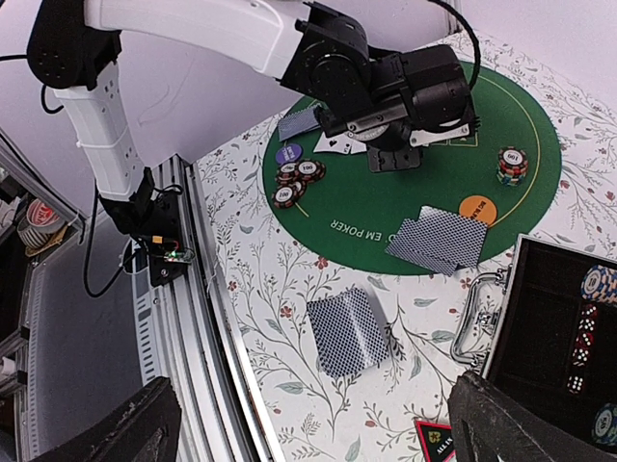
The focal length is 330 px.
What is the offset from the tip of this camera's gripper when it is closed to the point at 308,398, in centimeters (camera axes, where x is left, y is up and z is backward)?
(0.4, -13.3, -23.3)

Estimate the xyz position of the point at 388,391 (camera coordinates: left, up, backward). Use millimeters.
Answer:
(-81, -167, -305)

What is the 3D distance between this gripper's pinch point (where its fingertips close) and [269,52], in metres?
0.229

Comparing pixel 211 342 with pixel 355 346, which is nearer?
pixel 355 346

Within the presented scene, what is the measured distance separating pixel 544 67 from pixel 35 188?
108.6 centimetres

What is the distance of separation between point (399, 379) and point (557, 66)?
61.9 cm

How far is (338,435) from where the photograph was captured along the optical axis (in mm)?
295

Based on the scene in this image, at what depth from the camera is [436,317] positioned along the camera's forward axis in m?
0.330

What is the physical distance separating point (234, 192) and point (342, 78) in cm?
34.6

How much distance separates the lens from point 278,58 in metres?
0.226

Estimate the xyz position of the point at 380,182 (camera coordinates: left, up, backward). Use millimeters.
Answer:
(-98, 66, -449)

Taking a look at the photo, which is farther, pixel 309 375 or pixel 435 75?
pixel 309 375

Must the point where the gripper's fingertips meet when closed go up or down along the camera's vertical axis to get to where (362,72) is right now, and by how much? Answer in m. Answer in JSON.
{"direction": "up", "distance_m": 0.173}

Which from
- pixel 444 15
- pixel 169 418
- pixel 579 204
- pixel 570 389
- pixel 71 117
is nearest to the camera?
pixel 169 418

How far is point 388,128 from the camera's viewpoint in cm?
30.3

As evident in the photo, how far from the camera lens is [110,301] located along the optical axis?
1.638ft

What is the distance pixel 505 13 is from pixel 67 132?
3.053 ft

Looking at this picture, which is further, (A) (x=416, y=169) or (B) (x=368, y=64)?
(A) (x=416, y=169)

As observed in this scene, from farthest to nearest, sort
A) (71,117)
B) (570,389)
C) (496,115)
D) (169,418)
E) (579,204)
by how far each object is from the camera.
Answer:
(496,115) > (579,204) > (71,117) > (570,389) > (169,418)

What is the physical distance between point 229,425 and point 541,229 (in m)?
0.442

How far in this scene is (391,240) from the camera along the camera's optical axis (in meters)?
0.396

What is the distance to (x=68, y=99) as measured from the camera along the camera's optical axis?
10.27 inches

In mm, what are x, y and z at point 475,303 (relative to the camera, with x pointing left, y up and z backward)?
(-181, -81, -321)

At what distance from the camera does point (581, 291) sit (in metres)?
0.270

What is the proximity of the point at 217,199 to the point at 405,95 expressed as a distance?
38.0cm

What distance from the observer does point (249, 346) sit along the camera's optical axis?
382mm

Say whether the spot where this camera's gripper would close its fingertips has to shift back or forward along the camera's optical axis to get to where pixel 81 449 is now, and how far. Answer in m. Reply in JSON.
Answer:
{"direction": "back", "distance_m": 0.044}
